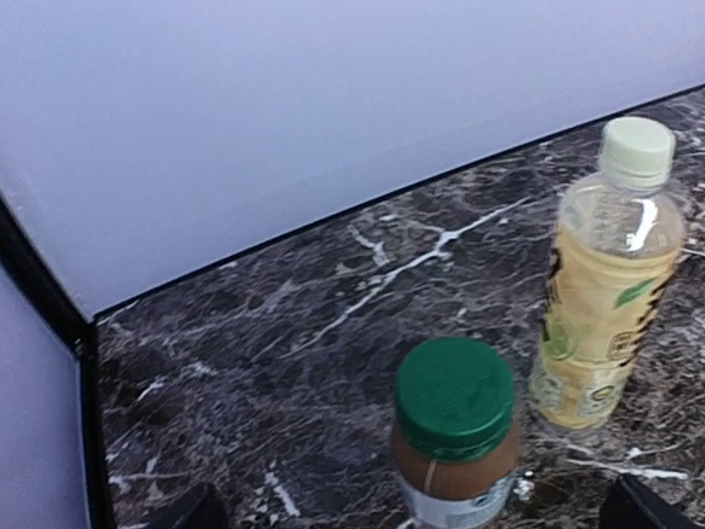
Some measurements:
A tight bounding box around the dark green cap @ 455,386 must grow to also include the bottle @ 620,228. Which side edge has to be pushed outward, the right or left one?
Right
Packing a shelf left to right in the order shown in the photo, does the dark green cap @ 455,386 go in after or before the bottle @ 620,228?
Before
